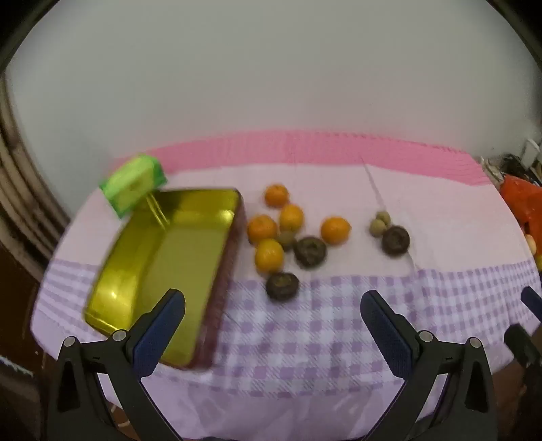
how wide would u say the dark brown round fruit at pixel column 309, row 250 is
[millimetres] Probably around 39 millimetres.
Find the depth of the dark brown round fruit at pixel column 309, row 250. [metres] The dark brown round fruit at pixel column 309, row 250 sits about 0.242 metres away.
